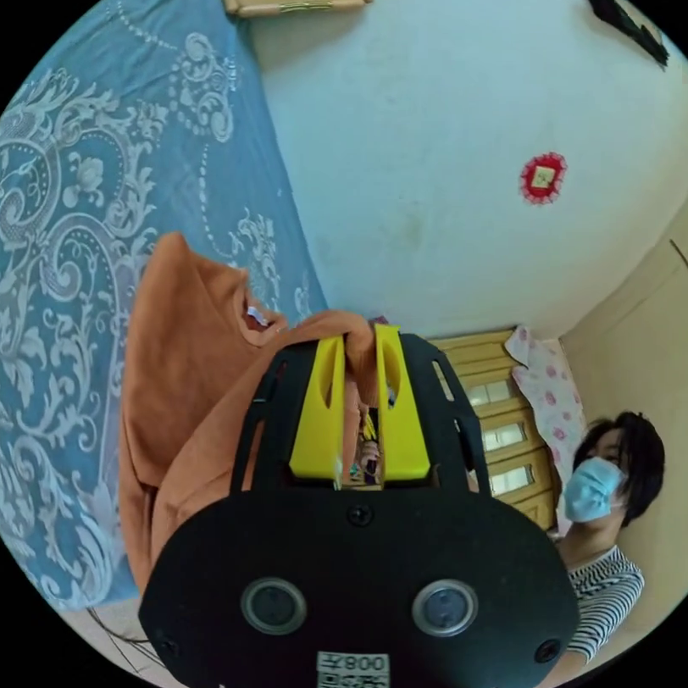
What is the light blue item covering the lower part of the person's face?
A face mask

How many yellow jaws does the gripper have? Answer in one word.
Two

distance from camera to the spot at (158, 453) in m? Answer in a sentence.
The distance between the lens and the spot at (158, 453) is 0.216 m.

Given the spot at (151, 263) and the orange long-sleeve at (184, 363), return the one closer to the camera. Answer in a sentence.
From the camera's viewpoint, the closer of the spot at (151, 263) and the orange long-sleeve at (184, 363) is the spot at (151, 263).

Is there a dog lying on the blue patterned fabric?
No

